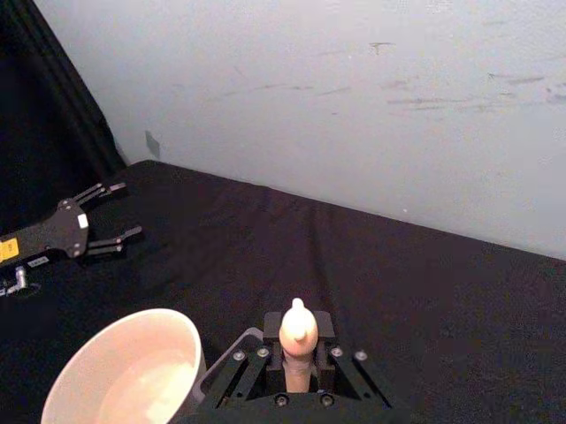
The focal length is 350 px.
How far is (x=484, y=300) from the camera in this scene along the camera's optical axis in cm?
33.1

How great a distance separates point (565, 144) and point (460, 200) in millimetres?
112

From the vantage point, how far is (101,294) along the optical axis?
48.4 cm

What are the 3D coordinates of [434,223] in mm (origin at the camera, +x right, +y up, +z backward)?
(190, -13, -430)

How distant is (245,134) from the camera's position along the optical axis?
22.48 inches

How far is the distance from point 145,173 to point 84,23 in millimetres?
320

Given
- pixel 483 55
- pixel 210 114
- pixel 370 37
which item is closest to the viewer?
pixel 483 55

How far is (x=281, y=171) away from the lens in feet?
1.859

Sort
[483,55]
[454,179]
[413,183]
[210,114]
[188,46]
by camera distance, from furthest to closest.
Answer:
[210,114]
[188,46]
[413,183]
[454,179]
[483,55]

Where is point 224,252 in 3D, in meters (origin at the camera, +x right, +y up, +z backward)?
(-0.081, -0.056, -0.493)

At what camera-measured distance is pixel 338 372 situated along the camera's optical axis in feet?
0.424

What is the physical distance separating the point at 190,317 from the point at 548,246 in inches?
15.55

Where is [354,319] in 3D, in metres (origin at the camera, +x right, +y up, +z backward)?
(0.074, -0.109, -0.352)

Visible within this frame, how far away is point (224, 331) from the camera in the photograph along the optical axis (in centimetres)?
37.9

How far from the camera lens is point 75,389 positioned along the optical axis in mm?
298

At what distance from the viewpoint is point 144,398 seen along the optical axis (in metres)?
0.326

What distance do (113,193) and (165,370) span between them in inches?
8.54

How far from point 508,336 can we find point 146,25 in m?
0.649

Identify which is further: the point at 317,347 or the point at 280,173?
the point at 280,173

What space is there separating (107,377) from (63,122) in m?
0.765

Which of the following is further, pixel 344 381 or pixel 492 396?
pixel 492 396

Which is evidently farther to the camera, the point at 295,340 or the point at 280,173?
the point at 280,173

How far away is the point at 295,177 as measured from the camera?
1.807ft
